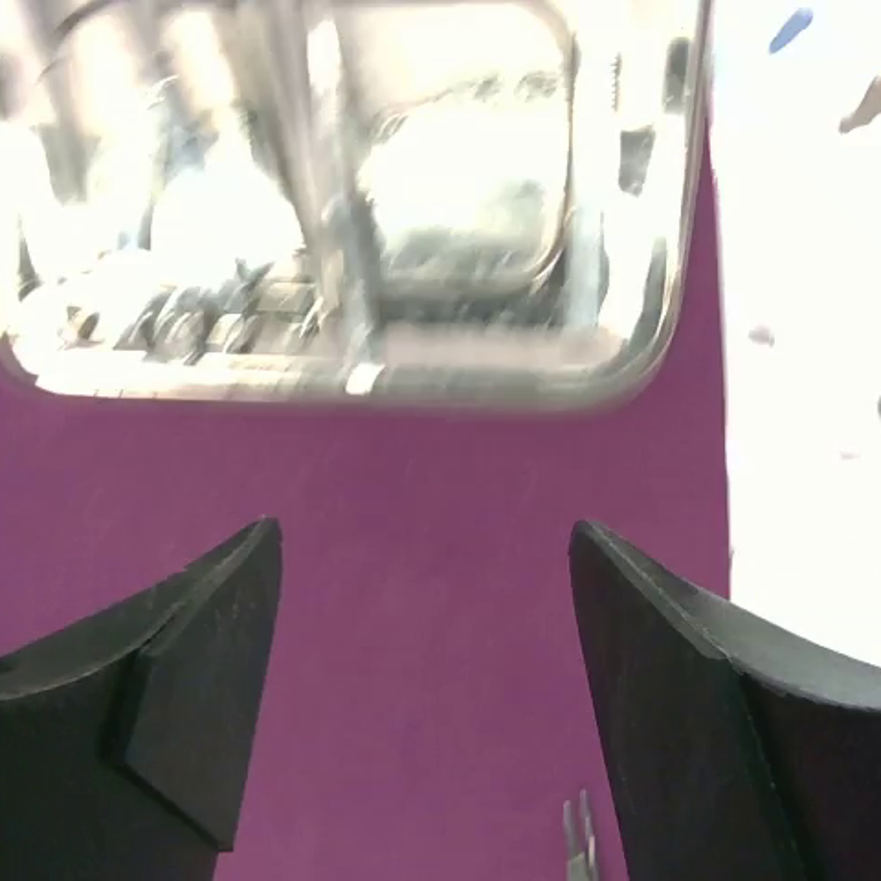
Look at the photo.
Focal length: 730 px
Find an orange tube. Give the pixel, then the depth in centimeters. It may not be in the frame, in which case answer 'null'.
null
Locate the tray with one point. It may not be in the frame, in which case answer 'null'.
[325, 202]
